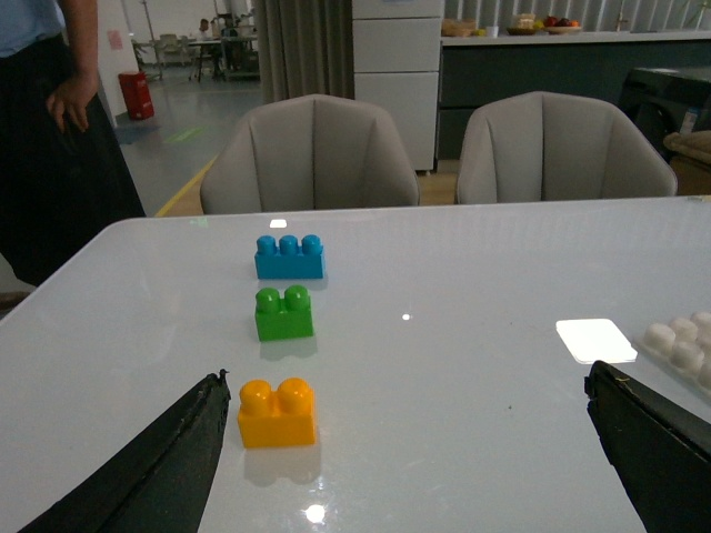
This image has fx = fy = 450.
Q: depth of the spot at (243, 489)
A: It's 35.4cm away.
Q: Which is closer to where the photo was taken from, the spot at (700, 208) or the spot at (291, 244)?
A: The spot at (291, 244), by the look of it.
Q: Find the depth of the spot at (633, 172).
A: The camera is 96.0cm from the spot at (633, 172).
Q: Estimate how far the spot at (633, 172) lies from the spot at (291, 244) in the physical scene.
A: approx 79.9cm
Q: Please report the distance between the lens and the spot at (288, 460).
A: The depth is 37.6cm.
Q: Say which is nearer to the lens: the spot at (44, 284) or the spot at (351, 137).
A: the spot at (44, 284)
Q: Distance between the spot at (44, 284) and the spot at (700, 208) please
A: I get 113.7cm.
